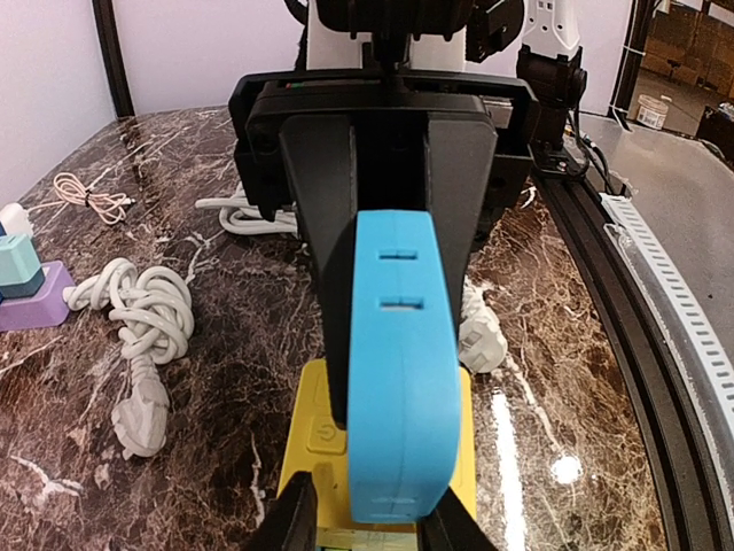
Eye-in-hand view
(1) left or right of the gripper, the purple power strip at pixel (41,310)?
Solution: left
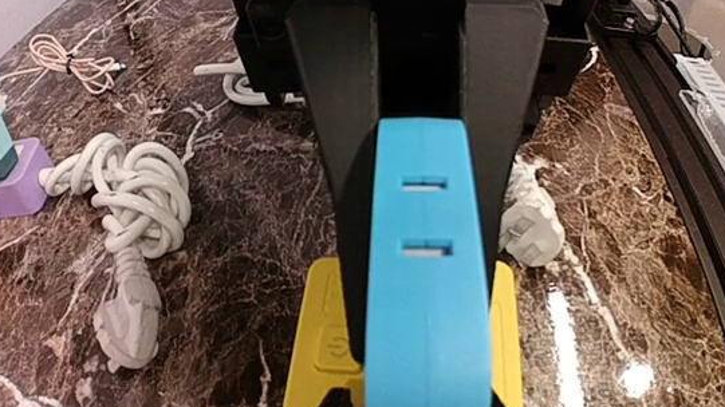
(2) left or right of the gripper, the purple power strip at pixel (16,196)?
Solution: left
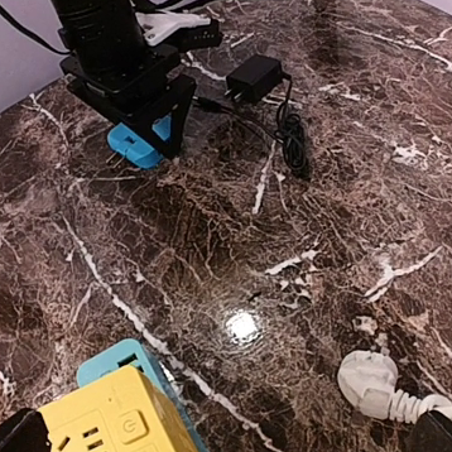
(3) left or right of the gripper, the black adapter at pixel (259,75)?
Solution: right
